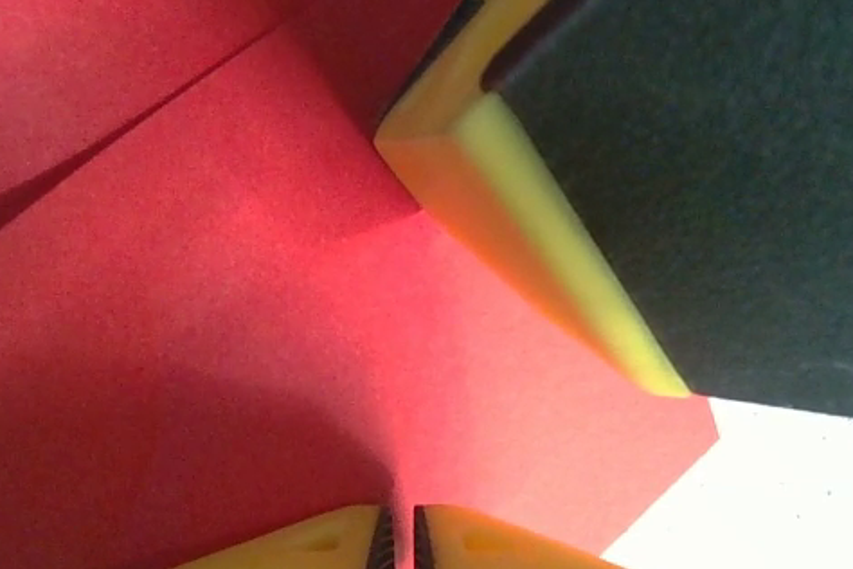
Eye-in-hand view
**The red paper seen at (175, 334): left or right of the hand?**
Left

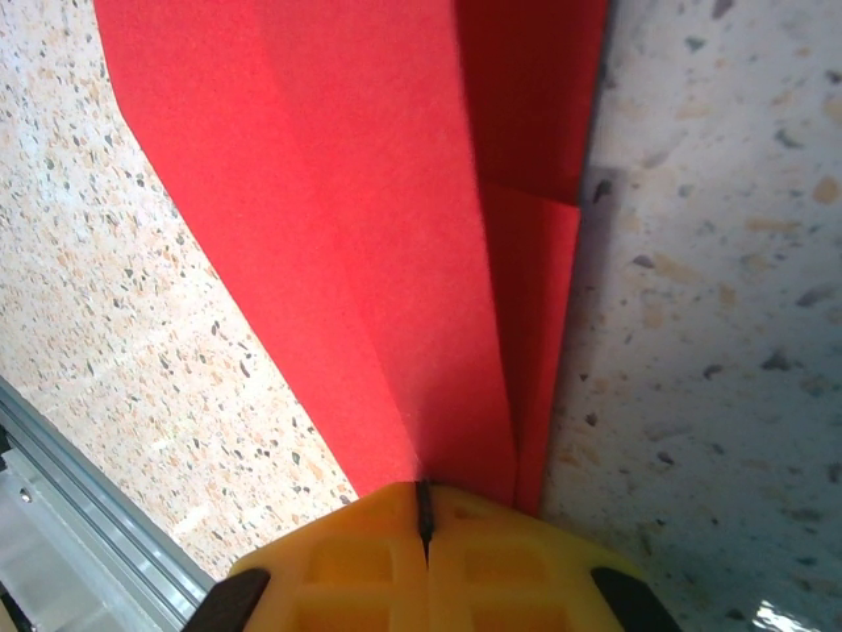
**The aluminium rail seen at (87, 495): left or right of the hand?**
Left

